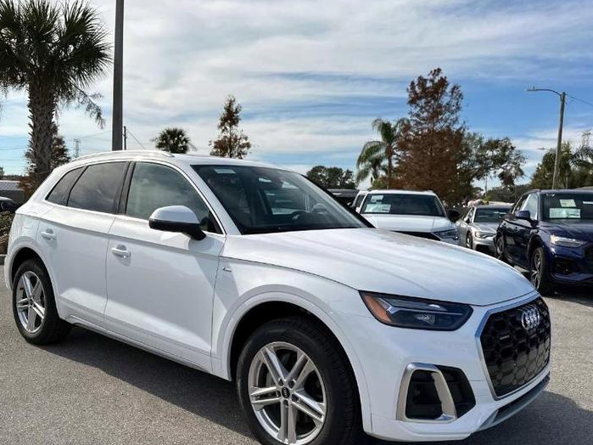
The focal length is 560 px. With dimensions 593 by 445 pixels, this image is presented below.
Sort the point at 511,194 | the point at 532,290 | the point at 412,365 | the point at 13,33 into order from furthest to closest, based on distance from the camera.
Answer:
the point at 511,194 > the point at 13,33 > the point at 532,290 > the point at 412,365

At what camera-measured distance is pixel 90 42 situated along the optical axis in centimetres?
1321

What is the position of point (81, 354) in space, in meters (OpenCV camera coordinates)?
(-1.81, 1.11, 4.58)

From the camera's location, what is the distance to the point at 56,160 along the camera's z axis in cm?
1535

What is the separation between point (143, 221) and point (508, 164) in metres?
62.5

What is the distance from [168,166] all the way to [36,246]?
158 centimetres

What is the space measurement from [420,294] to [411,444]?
1.13 meters

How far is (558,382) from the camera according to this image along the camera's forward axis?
436 cm

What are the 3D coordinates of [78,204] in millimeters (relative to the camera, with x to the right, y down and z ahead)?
(-1765, -147, 4433)

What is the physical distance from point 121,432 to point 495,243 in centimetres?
963

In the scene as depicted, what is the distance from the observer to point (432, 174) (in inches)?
1218

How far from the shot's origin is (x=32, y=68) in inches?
497

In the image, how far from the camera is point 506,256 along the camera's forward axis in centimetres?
1033

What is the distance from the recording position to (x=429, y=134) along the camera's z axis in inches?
1247

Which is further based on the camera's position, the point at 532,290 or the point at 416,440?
the point at 532,290

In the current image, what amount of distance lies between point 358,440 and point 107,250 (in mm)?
2126

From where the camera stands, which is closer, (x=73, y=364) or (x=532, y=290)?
(x=532, y=290)

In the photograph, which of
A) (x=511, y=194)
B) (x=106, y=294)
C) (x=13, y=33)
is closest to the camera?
(x=106, y=294)

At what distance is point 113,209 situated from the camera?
408 cm

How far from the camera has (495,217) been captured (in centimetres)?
1563

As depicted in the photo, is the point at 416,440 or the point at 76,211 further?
the point at 76,211

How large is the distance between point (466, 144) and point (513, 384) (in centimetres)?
4197

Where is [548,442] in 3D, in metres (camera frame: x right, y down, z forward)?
(1.47, 1.28, 3.33)
